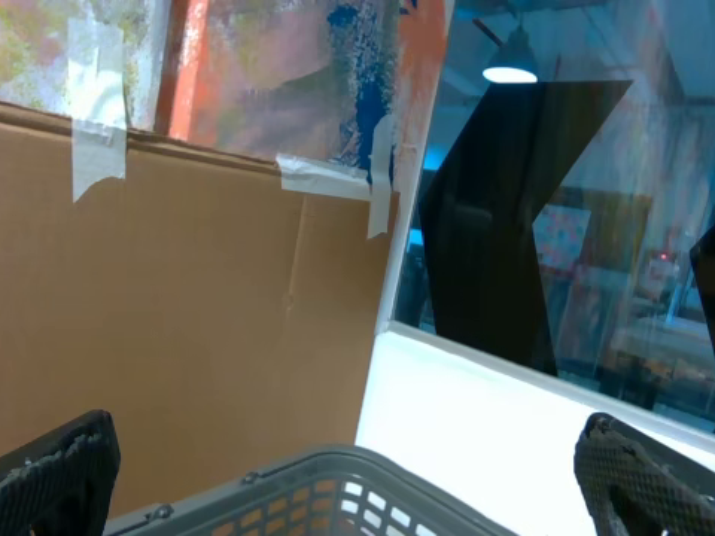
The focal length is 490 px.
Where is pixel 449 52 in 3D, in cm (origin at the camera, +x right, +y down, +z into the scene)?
(15.2, -35.8, 80.7)

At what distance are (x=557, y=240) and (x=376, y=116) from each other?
1.050 ft

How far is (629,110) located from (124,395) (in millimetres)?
715

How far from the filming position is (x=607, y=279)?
25.91 inches

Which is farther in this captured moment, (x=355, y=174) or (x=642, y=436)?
(x=355, y=174)

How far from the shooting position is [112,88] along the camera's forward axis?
0.450 metres

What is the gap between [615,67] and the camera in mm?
652

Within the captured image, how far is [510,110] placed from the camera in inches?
29.18

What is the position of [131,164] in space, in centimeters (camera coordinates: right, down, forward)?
(-22.5, -10.3, 47.4)

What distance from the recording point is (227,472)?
65.9 cm

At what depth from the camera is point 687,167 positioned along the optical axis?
23.77 inches

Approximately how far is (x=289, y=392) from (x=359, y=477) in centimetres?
18.6

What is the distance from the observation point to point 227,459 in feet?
2.143

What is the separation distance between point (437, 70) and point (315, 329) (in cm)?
47.0

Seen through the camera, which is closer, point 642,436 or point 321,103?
point 642,436

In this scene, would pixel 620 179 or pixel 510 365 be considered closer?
pixel 620 179

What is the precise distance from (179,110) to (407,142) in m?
0.395

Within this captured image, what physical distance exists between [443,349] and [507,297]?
13.5cm

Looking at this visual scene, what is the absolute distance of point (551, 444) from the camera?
2.203 feet

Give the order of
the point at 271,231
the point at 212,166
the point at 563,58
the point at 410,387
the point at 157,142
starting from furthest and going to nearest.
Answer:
the point at 410,387, the point at 563,58, the point at 271,231, the point at 212,166, the point at 157,142

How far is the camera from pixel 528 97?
2.380ft

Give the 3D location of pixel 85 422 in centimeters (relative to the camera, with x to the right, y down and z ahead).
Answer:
(-5.0, 2.8, 8.7)

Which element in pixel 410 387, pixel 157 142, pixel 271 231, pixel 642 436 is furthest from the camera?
pixel 410 387
